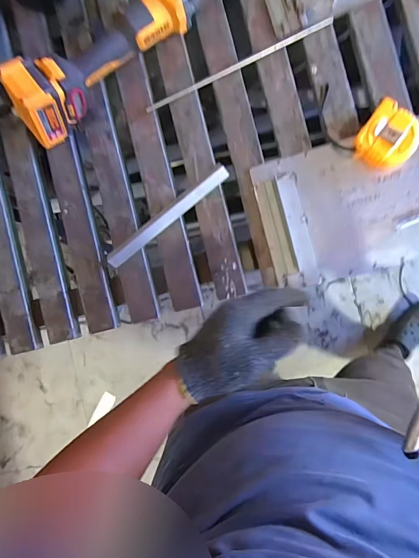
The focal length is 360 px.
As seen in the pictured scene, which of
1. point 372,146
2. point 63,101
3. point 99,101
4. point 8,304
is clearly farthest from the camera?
point 8,304

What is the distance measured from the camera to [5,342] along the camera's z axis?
668 millimetres

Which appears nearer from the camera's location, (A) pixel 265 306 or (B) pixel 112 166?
(A) pixel 265 306

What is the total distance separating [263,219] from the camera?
1.816 ft

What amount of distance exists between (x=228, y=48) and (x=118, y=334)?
1.20 m

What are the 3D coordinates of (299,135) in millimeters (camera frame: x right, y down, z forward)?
(140, -222, 537)

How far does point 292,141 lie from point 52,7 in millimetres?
462

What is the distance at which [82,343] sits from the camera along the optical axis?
154.3 centimetres

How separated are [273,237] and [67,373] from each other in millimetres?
1346

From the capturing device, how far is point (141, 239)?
0.59 metres

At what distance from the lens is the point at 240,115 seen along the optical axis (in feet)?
1.82

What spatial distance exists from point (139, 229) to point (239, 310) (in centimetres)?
27.6

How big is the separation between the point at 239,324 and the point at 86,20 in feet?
1.89

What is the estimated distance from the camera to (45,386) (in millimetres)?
1609

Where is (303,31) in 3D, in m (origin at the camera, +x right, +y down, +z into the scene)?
(0.143, -0.373, 0.523)

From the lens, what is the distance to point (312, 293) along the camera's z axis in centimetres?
133.9

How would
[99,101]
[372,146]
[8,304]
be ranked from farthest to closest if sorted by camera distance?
1. [8,304]
2. [99,101]
3. [372,146]

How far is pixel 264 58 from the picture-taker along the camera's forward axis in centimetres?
54.2

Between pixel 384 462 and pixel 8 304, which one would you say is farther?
pixel 8 304

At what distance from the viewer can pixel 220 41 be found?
555 mm

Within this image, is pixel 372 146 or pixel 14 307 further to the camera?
pixel 14 307

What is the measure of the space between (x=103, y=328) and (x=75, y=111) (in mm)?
348

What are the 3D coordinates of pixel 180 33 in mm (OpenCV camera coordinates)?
(-43, -385, 558)
